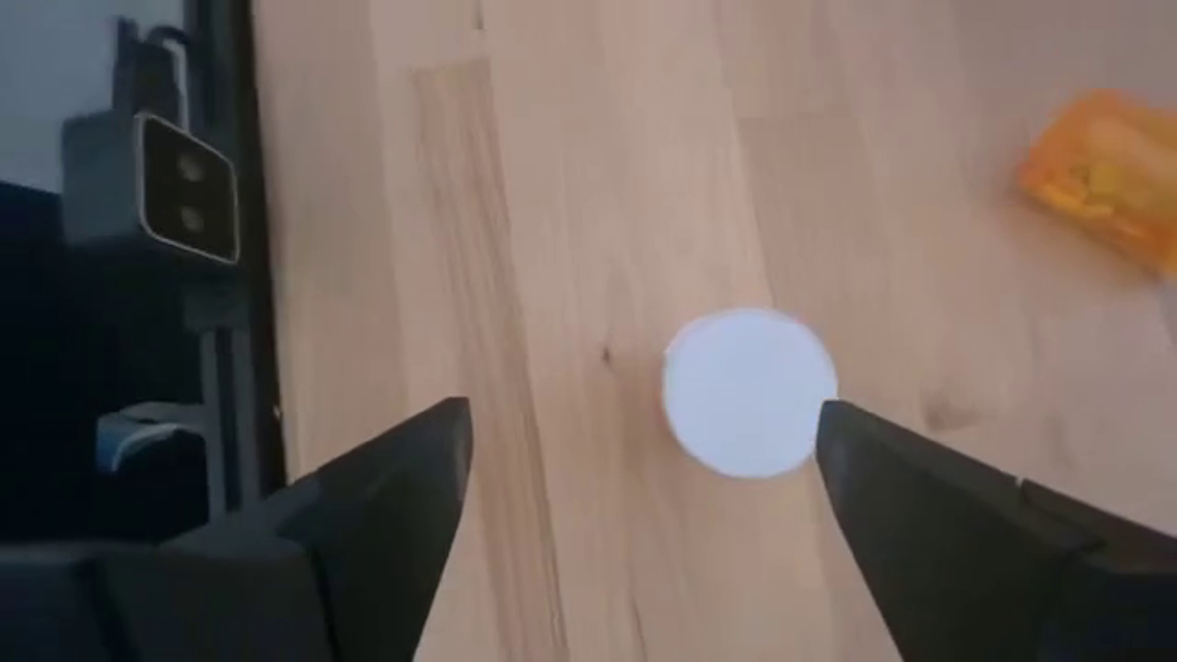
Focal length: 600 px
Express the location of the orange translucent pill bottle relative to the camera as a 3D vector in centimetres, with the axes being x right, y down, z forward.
(17.0, -5.3, 19.7)
